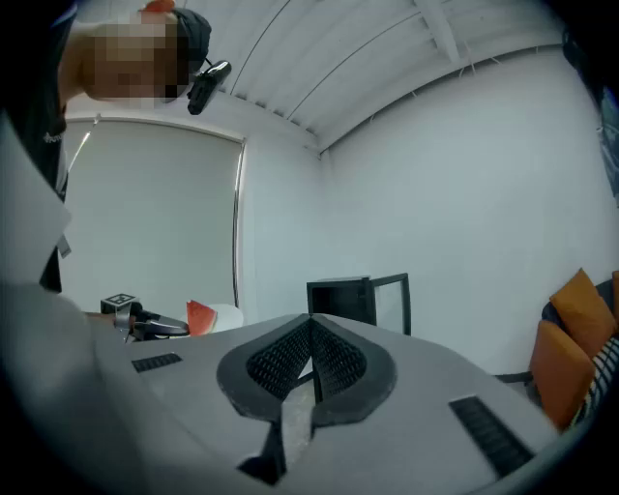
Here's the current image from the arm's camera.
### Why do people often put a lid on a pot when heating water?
A lid traps heat and steam, so the water boils sooner.

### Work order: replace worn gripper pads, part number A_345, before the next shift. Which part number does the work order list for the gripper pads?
The work order lists part number A_345.

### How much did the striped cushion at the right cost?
The photo doesn't show what the striped cushion cost, so I can't tell.

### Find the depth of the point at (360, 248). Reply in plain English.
The camera's distance to the point at (360, 248) comes out to 4.9ft.

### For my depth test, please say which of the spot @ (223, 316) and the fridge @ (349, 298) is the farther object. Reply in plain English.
Of the spot @ (223, 316) and the fridge @ (349, 298), the one farther from the camera is the fridge.

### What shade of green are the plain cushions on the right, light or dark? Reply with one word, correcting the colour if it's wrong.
Orange

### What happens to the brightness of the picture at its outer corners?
It fades to black.

